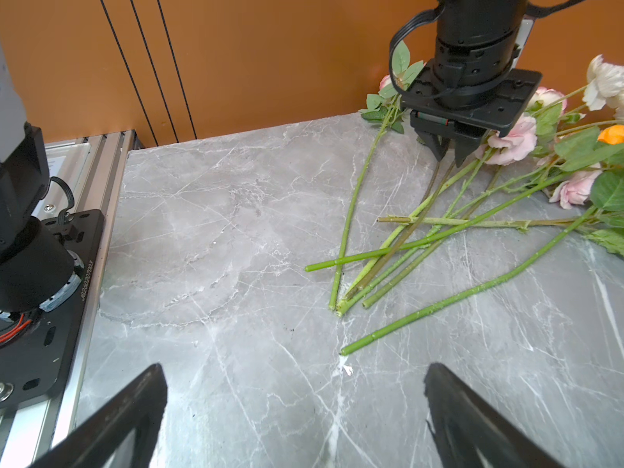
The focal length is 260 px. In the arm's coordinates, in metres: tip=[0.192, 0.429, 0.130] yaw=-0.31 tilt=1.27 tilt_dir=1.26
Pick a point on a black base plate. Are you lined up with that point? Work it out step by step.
Black base plate: at (29, 364)
Spot straight below the gripper: (293, 441)
Error right in the picture ≈ -0.204 m
Error up in the picture ≈ 0.046 m
Picture right, in the arm's axes = (cos(yaw), sin(yaw)) = (cos(-0.31), sin(-0.31)) = (0.952, -0.305)
Picture up, in the arm's axes = (-sin(yaw), cos(yaw)) = (0.305, 0.952)
Move = error right × picture right + error up × picture up = -0.204 × (0.952, -0.305) + 0.046 × (0.305, 0.952) = (-0.180, 0.106) m
New position = tip + move = (0.192, 0.429) + (-0.180, 0.106) = (0.012, 0.535) m
Length of the move = √((-0.180)² + 0.106²) = 0.209 m
Lined up (within 0.02 m)? 0.209 ≥ 0.02, so no
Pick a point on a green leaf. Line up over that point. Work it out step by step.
Green leaf: at (607, 199)
Spot straight below the gripper: (293, 441)
Error right in the picture ≈ 0.361 m
Error up in the picture ≈ 0.200 m
Picture right, in the arm's axes = (cos(yaw), sin(yaw)) = (cos(-0.31), sin(-0.31)) = (0.952, -0.305)
Picture up, in the arm's axes = (-sin(yaw), cos(yaw)) = (0.305, 0.952)
Move = error right × picture right + error up × picture up = 0.361 × (0.952, -0.305) + 0.200 × (0.305, 0.952) = (0.405, 0.080) m
New position = tip + move = (0.192, 0.429) + (0.405, 0.080) = (0.597, 0.509) m
Length of the move = √(0.405² + 0.080²) = 0.413 m
Already lined up (within 0.02 m)? 0.413 ≥ 0.02, so no
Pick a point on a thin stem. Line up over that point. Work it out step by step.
Thin stem: at (427, 311)
Spot straight below the gripper: (293, 441)
Error right in the picture ≈ 0.120 m
Error up in the picture ≈ 0.085 m
Picture right, in the arm's axes = (cos(yaw), sin(yaw)) = (cos(-0.31), sin(-0.31)) = (0.952, -0.305)
Picture up, in the arm's axes = (-sin(yaw), cos(yaw)) = (0.305, 0.952)
Move = error right × picture right + error up × picture up = 0.120 × (0.952, -0.305) + 0.085 × (0.305, 0.952) = (0.140, 0.044) m
New position = tip + move = (0.192, 0.429) + (0.140, 0.044) = (0.332, 0.473) m
Length of the move = √(0.140² + 0.044²) = 0.147 m
Already lined up (within 0.02 m)? 0.147 ≥ 0.02, so no
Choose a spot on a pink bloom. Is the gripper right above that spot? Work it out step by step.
Pink bloom: at (573, 190)
Spot straight below the gripper: (293, 441)
Error right in the picture ≈ 0.343 m
Error up in the picture ≈ 0.221 m
Picture right, in the arm's axes = (cos(yaw), sin(yaw)) = (cos(-0.31), sin(-0.31)) = (0.952, -0.305)
Picture up, in the arm's axes = (-sin(yaw), cos(yaw)) = (0.305, 0.952)
Move = error right × picture right + error up × picture up = 0.343 × (0.952, -0.305) + 0.221 × (0.305, 0.952) = (0.394, 0.106) m
New position = tip + move = (0.192, 0.429) + (0.394, 0.106) = (0.586, 0.535) m
Length of the move = √(0.394² + 0.106²) = 0.408 m
Lined up (within 0.02 m)? 0.408 ≥ 0.02, so no
